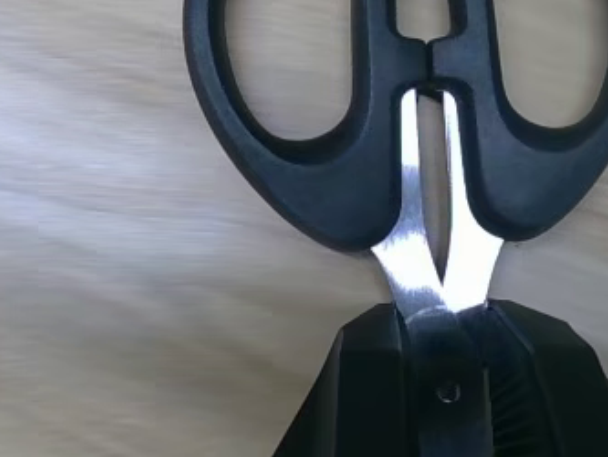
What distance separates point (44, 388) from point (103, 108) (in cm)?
4.3

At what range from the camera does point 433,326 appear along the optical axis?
98 mm

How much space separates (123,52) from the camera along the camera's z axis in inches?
4.54

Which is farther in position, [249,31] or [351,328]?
[249,31]

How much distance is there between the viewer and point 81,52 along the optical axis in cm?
11.5

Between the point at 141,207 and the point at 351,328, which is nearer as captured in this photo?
the point at 351,328

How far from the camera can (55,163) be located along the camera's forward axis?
4.51 inches

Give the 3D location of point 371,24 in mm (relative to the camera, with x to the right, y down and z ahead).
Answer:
(10, -30, 106)

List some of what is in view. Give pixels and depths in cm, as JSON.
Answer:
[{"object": "small scissors", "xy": [415, 53], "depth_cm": 10.6}]

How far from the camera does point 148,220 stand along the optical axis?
11.4 cm

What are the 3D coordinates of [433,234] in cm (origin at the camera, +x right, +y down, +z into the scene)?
(1.9, 0.1, 10.6)

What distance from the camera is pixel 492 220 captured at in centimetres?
10.4

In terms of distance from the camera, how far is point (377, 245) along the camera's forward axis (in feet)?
0.339

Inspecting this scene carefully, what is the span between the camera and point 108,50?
11.5 centimetres

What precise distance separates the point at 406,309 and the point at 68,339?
5.2cm

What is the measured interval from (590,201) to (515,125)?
19 mm
